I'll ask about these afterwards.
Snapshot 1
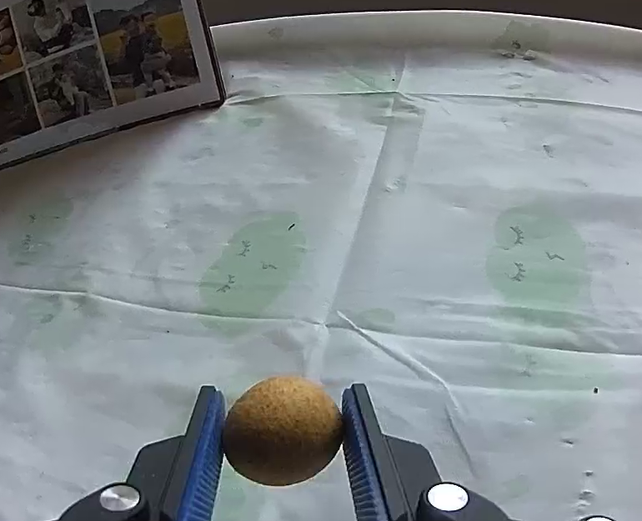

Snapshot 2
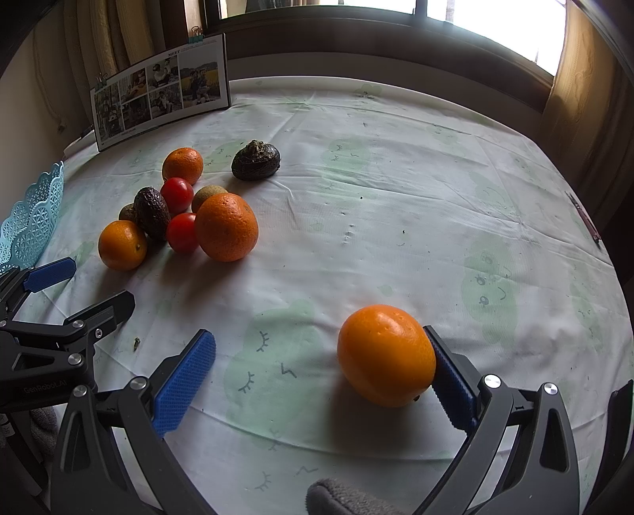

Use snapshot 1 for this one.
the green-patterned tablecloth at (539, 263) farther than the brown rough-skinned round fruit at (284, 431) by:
4 in
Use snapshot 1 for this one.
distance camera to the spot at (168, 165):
12 in
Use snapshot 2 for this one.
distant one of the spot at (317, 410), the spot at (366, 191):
the spot at (366, 191)
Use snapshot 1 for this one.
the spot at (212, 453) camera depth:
4 in
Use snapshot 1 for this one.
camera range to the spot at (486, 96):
12 in
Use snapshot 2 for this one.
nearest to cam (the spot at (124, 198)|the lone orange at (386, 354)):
the lone orange at (386, 354)
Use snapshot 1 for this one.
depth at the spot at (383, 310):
8 in
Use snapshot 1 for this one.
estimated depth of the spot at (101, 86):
13 in
